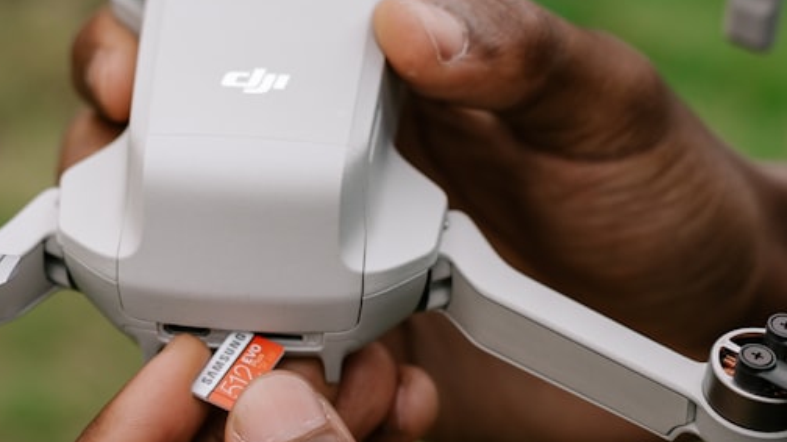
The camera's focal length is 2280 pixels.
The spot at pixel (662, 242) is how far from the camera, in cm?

45.9 cm

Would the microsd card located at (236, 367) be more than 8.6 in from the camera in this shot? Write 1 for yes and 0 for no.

1

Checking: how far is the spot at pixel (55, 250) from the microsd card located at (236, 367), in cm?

3.7 cm

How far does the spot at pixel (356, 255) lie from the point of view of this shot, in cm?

35.8 cm

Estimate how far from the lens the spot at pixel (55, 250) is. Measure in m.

0.372 m

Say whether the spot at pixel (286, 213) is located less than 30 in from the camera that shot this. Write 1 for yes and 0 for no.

1

